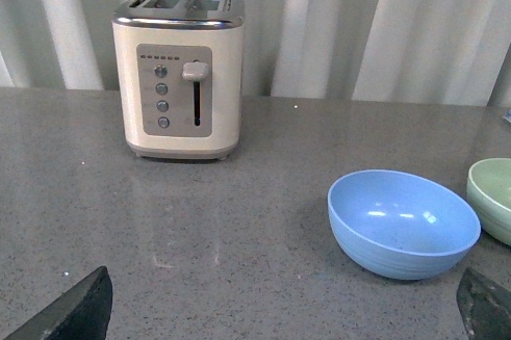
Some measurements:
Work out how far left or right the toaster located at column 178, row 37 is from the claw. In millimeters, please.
77mm left
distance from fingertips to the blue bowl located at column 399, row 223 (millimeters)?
Around 359mm
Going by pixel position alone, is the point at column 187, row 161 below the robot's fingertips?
No
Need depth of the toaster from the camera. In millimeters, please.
Around 446mm
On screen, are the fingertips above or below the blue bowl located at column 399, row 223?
Below
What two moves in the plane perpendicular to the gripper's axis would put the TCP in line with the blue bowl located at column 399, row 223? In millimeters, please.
153mm right, 169mm down
